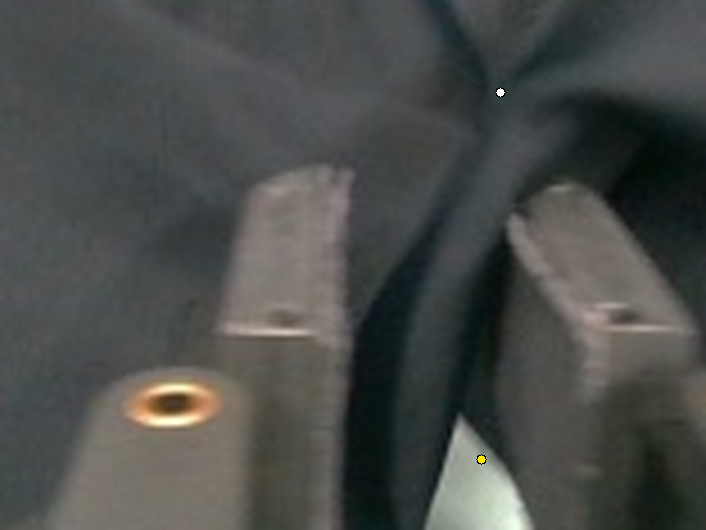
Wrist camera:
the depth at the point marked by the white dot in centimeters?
10.5 cm
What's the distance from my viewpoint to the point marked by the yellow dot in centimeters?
10.5 cm
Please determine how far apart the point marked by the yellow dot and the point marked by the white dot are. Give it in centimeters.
3.9 cm
